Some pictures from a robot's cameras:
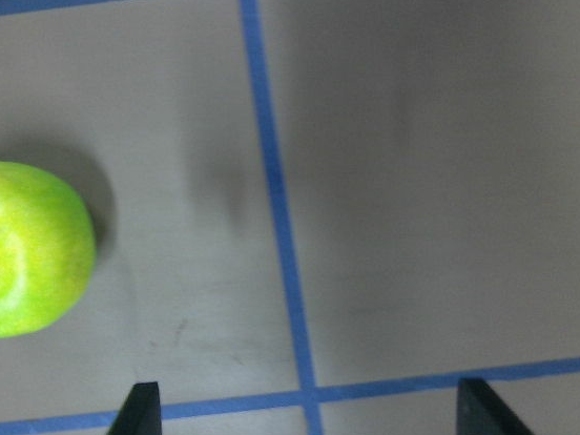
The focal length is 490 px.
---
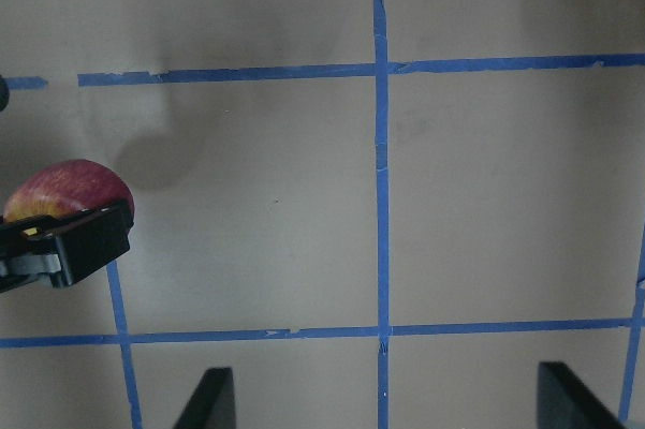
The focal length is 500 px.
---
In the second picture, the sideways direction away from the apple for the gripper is right.
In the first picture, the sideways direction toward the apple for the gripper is left.
